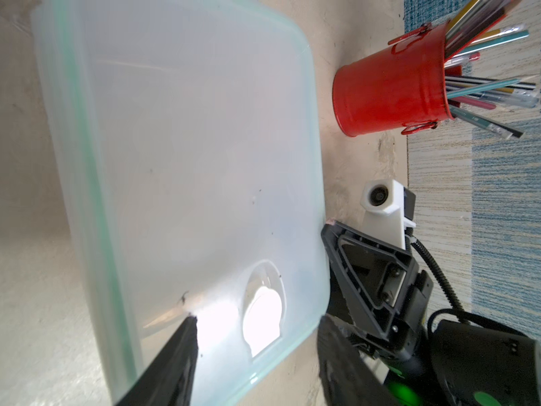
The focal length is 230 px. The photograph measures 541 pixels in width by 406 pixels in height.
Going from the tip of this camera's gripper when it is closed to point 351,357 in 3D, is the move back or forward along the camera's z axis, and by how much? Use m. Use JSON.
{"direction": "back", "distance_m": 0.024}

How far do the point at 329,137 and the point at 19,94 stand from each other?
27.4 centimetres

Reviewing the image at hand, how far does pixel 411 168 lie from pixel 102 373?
0.634 m

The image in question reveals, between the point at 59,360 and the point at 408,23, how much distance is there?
696 mm

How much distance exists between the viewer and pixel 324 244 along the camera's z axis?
19.3 cm

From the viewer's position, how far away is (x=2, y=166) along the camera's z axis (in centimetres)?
10.3

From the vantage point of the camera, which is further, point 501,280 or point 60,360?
point 501,280

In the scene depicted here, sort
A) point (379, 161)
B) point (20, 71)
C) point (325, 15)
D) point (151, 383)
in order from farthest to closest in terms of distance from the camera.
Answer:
point (379, 161) > point (325, 15) > point (20, 71) > point (151, 383)

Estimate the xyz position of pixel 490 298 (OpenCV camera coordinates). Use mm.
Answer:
(452, 183, 500)

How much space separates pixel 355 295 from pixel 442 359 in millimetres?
96

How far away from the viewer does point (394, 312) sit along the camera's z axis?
187 mm

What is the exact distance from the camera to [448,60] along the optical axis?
244mm

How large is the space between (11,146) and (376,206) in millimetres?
253

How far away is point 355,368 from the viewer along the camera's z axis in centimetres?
6.8

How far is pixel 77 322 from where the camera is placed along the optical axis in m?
0.126

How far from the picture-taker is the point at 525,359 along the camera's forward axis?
0.570ft

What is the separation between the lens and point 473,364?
18.9cm

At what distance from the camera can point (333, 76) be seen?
0.294m

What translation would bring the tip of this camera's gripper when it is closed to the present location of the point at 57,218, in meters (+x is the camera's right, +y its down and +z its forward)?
(-0.111, -0.040, 0.022)

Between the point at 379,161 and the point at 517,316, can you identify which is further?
the point at 517,316

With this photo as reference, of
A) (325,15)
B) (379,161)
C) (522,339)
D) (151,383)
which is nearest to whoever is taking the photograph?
(151,383)

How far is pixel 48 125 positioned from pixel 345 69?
30.5 cm

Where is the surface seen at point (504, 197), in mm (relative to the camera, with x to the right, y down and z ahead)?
(444, -11, 457)

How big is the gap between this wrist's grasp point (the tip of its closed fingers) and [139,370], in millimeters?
99

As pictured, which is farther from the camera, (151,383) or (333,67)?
(333,67)

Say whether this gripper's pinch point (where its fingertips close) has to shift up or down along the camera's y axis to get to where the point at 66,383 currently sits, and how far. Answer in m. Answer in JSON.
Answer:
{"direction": "down", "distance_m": 0.048}

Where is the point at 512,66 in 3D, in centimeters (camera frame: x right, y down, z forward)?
(42.9, -22.8, 42.3)
